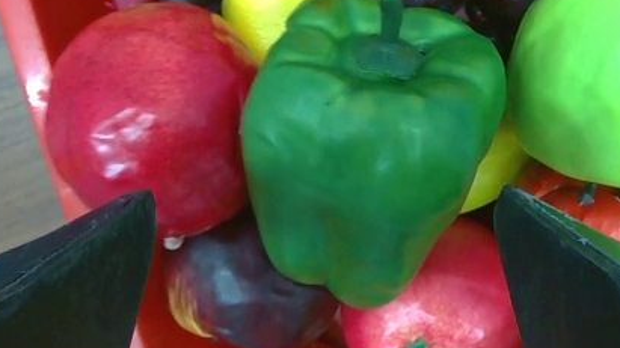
Could you estimate how far the green pepper at (x=362, y=137) is from the fingertips of the gripper, in mm?
20

